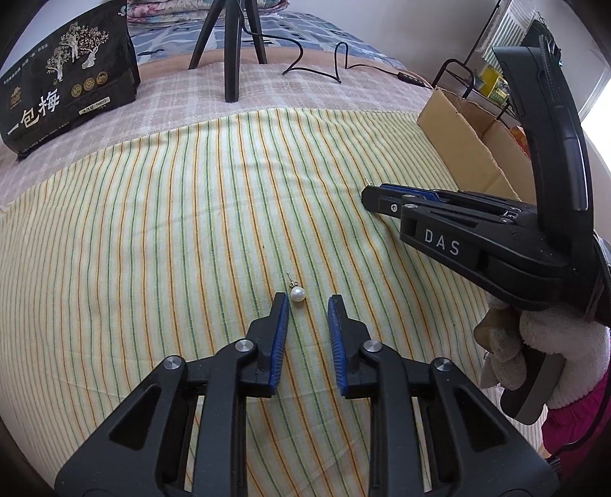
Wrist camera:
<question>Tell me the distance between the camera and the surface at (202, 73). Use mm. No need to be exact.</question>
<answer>239</answer>
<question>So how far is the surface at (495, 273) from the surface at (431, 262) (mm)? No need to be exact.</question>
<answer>103</answer>
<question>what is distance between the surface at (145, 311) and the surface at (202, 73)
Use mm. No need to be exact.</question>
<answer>305</answer>
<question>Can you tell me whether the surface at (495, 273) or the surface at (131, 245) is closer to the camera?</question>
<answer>surface at (495, 273)</answer>
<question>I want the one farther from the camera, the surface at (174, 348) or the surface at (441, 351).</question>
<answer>surface at (441, 351)</answer>
